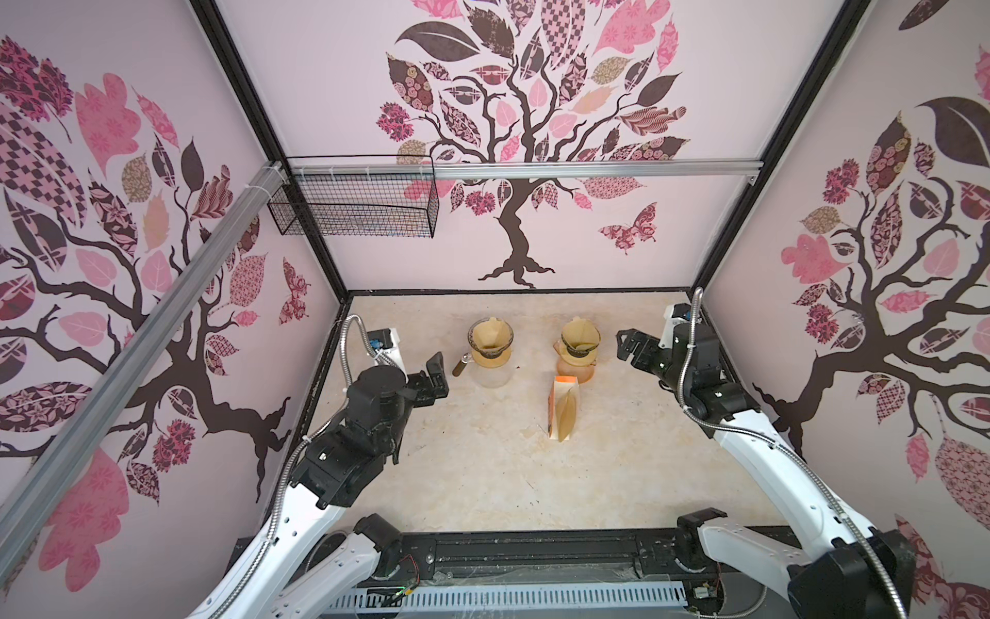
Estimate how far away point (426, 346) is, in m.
1.093
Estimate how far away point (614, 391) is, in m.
0.995
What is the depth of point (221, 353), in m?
0.743
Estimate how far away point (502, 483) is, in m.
0.852
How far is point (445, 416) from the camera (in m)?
0.955
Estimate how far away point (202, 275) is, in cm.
65.1
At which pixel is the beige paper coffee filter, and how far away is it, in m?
(493, 331), 0.929 m
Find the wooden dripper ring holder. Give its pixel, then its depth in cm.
(492, 363), 91.6 cm
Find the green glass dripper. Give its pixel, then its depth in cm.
(583, 349), 95.2 cm
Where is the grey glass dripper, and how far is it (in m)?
(491, 352), 0.876 m
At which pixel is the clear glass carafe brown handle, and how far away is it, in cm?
(488, 377), 102.5 cm
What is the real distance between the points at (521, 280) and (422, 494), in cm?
71.4
